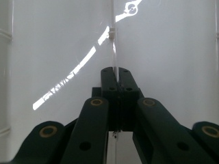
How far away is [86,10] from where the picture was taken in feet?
0.564

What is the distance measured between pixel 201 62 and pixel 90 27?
0.135 metres

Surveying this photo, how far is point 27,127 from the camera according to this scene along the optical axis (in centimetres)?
17.7

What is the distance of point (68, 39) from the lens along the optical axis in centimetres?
17.4

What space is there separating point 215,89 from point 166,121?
0.148m

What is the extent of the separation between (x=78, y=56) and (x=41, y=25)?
0.057m

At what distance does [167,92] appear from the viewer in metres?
0.177

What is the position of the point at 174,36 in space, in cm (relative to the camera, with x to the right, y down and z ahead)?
(7.5, -5.3, 17.4)

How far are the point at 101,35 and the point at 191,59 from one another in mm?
109

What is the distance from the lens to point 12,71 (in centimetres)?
17.5

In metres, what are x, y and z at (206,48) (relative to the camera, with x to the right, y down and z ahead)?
(0.112, -0.039, 0.174)

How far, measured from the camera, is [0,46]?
16.2 centimetres

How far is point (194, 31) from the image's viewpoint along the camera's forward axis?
0.568 feet

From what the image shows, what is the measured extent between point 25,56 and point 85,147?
0.161 m

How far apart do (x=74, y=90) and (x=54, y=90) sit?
0.079 feet

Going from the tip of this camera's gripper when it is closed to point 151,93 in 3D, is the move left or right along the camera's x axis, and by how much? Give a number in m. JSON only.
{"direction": "right", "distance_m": 0.044}

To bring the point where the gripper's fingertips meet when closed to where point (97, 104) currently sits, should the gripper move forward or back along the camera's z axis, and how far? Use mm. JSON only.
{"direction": "back", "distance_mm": 35}

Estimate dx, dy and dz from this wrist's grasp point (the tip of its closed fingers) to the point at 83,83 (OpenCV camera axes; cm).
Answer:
(-3.7, -0.6, 6.2)

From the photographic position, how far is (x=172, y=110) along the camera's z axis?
17.8 cm

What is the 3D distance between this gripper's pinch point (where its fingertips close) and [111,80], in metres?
0.013

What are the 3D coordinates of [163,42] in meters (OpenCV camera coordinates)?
(0.063, -0.046, 0.174)

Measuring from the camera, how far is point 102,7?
0.563 feet
